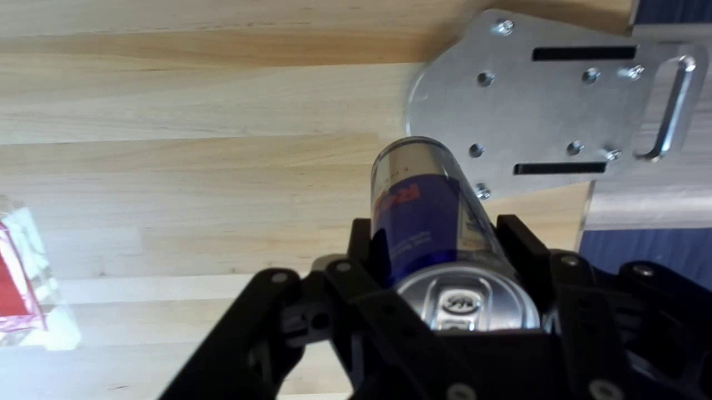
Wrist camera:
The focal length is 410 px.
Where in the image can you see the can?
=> (425, 216)
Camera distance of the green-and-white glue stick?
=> can't see any green-and-white glue stick
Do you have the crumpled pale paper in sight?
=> no
